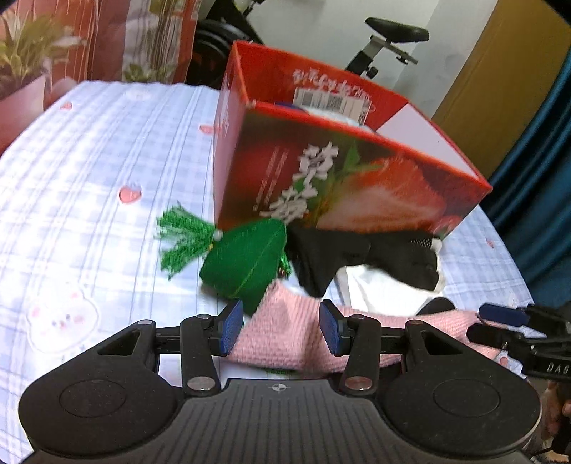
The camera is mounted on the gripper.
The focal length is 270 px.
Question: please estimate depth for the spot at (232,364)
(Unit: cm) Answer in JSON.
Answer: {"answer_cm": 16.7}

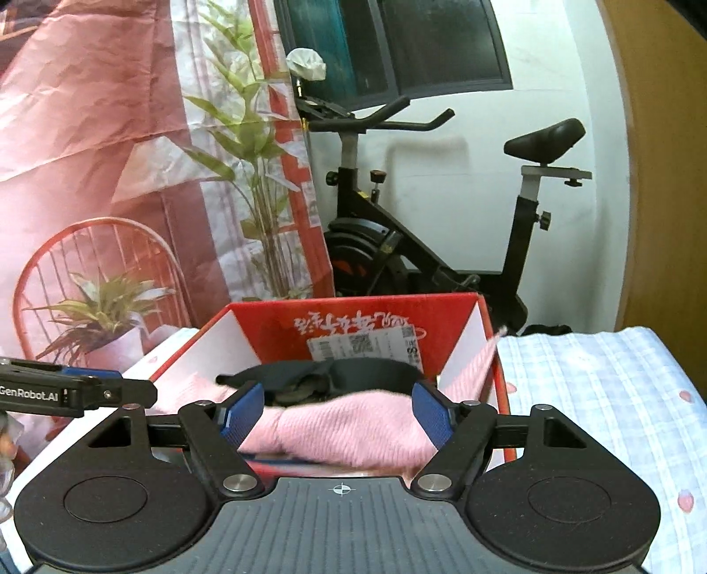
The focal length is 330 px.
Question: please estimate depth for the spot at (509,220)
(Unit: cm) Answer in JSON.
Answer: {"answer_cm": 103.5}

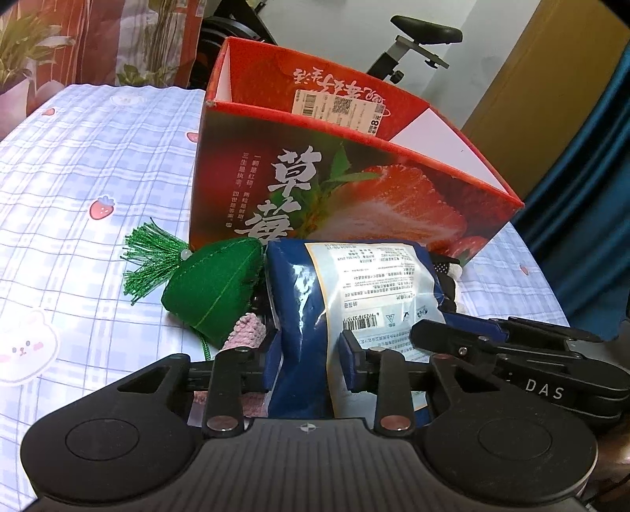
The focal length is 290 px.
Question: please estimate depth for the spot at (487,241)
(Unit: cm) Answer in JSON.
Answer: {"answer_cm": 28.5}

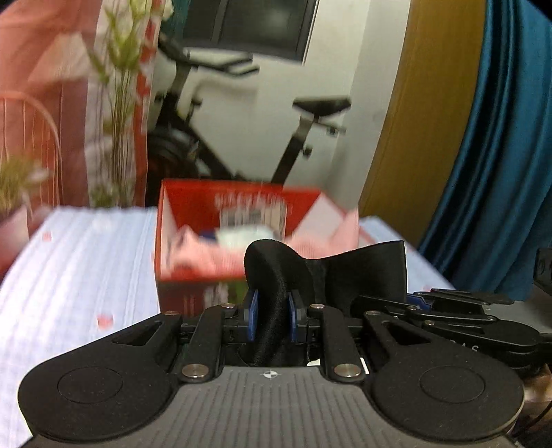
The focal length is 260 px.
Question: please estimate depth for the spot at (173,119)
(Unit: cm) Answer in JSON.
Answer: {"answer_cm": 99.9}

